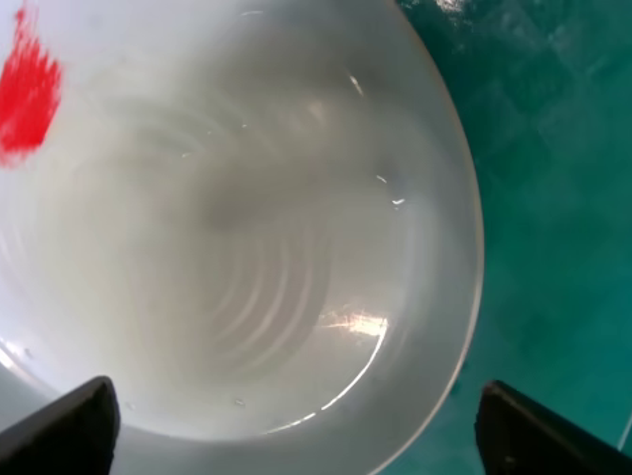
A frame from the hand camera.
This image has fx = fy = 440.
Operator: Is the plate @ [205, 230] left or right of the robot hand? Reply in plain English.
Robot: Left.
Operator: Looking down the gripper's axis, how far ahead of the tips is the plate @ [205, 230]? Measure in mm. No need to be exact. Reply in plain English.
Robot: 50 millimeters from the fingertips.
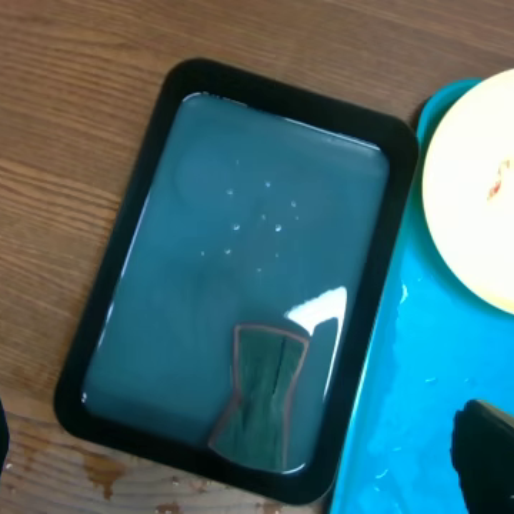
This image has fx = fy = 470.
Operator: Is the green sponge left or right of the robot hand? Reply in plain English.
Robot: Right.
Operator: Looking down the gripper's axis, how far ahead of the tips is the green sponge? Measure in mm. No need to be exact. Reply in plain English.
Robot: 184 millimeters from the fingertips.
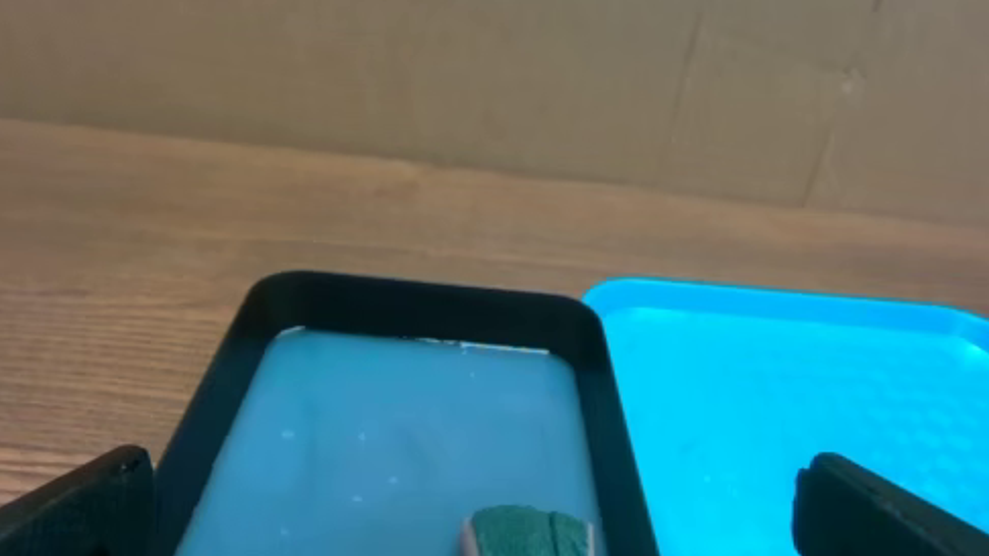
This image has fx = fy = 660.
Operator: Is the smaller black tray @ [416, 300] left or right of the robot hand? Reply in plain English.
Robot: Left.
Operator: Looking down the gripper's axis, how far ahead of the tips is the smaller black tray? Measure in mm. No need to be exact. Reply in plain English.
Robot: 250 millimeters from the fingertips.
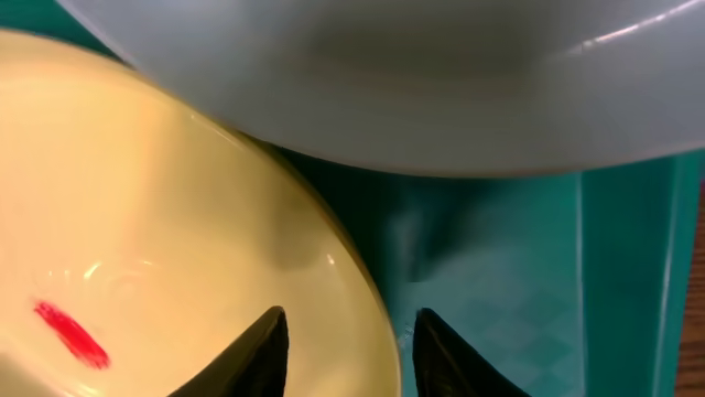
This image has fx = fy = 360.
Operator: Is the blue plate @ [441, 88] left or right of the robot hand? Reply in plain English.
Robot: Right.
Operator: Looking down the gripper's axis, how far ahead of the tips is the blue plate @ [441, 88]? Measure in mm. No need to be exact. Reply in plain English.
Robot: 13 millimeters from the fingertips.
